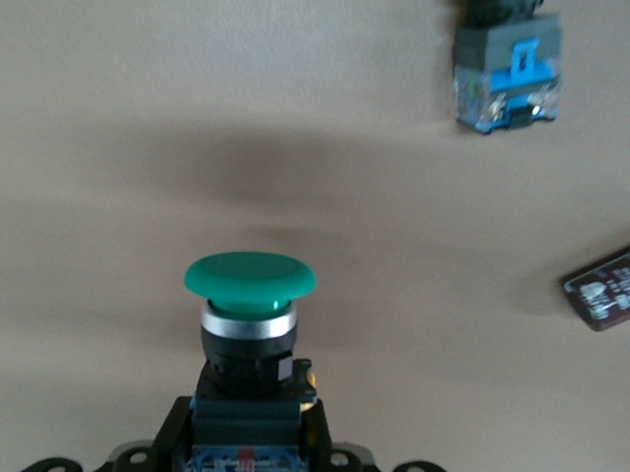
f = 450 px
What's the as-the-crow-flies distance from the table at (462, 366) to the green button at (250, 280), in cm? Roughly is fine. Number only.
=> 18
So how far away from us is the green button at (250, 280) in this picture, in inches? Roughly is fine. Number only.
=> 5
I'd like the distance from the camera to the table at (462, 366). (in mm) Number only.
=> 263
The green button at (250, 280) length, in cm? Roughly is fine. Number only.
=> 4
